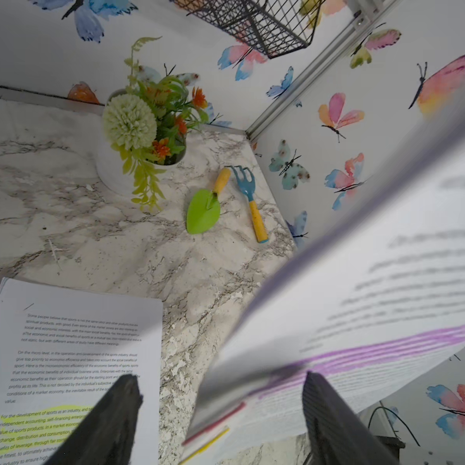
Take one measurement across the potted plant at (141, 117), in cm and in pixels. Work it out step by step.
True size ≈ 12.0 cm
Edges: (109, 99), (185, 142)
Size in the image = sqrt((185 - 109)^2 + (142 - 99)^2) = 87 px
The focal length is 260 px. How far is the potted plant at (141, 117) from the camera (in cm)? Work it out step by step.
Distance = focal length * true size / size in the image = 260 * 12.0 / 87 = 35.9 cm
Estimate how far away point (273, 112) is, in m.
0.806
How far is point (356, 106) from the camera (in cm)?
67.4
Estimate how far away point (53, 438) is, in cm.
28.6
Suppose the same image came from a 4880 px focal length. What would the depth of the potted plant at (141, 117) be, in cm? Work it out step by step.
Distance = focal length * true size / size in the image = 4880 * 12.0 / 87 = 673.1 cm
